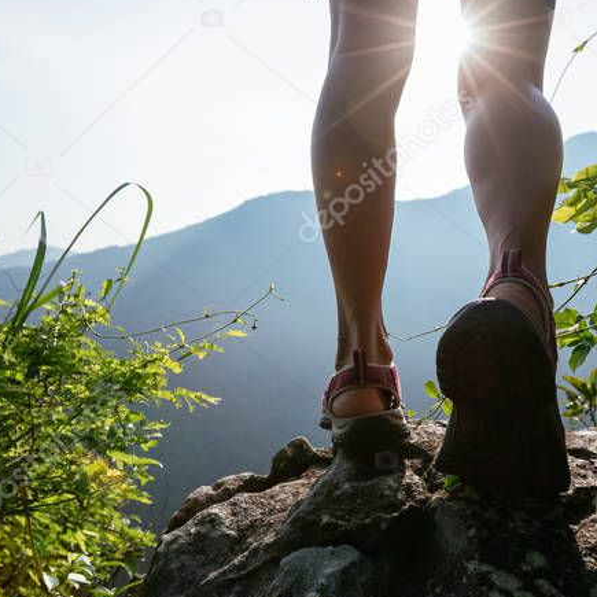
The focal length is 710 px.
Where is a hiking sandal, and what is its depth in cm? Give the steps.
Position in the image: (505, 393)
Edges: (502, 255), (511, 494)
Span in the image = sqrt((511 - 502)^2 + (494 - 255)^2) = 239 px
Physical span ≈ 20.9 cm
Distance from the camera = focal length * physical span / span in the image = 710 * 20.9 / 239 = 62.1 cm
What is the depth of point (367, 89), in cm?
78.0
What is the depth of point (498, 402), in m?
0.62
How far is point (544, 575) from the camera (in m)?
0.59
